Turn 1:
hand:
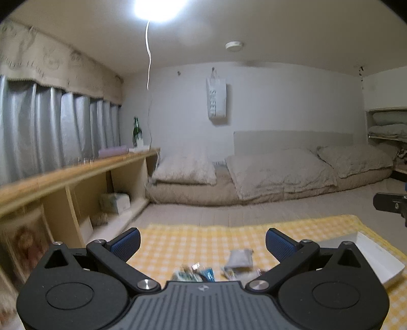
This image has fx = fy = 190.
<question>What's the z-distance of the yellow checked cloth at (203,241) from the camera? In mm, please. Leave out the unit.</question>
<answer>703</answer>
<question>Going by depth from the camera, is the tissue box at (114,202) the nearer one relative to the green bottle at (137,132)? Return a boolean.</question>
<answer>True</answer>
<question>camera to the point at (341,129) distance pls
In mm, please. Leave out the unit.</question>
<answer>1325</answer>
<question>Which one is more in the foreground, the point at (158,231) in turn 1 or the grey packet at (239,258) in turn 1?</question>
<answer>grey packet at (239,258) in turn 1</answer>
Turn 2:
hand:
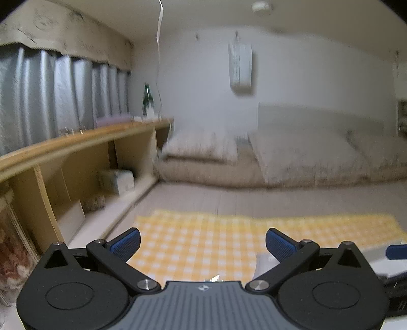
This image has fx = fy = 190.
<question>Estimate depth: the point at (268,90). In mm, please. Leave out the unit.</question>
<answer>1076</answer>
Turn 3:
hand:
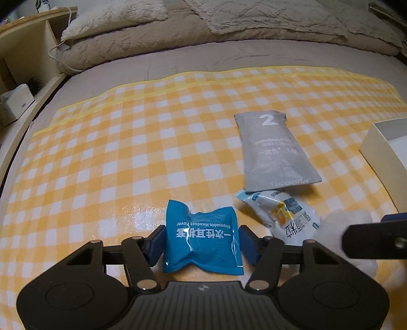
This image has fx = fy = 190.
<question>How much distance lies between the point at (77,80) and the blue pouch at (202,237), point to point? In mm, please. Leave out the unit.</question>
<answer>620</answer>
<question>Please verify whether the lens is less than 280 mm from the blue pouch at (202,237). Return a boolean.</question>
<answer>True</answer>
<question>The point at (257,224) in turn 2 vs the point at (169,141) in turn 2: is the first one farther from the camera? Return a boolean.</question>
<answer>False</answer>
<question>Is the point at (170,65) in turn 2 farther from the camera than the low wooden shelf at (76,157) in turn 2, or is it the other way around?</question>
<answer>point at (170,65) in turn 2</answer>
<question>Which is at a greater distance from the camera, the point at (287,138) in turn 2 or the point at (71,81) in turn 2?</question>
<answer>point at (287,138) in turn 2</answer>
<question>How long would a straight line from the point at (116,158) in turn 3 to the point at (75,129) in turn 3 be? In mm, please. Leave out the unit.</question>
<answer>132</answer>
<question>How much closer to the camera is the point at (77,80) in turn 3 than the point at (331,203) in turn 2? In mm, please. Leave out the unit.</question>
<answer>259</answer>
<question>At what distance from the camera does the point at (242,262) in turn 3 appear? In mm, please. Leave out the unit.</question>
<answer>141</answer>
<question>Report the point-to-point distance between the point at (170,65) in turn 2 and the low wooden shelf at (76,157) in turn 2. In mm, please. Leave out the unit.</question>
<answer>872</answer>
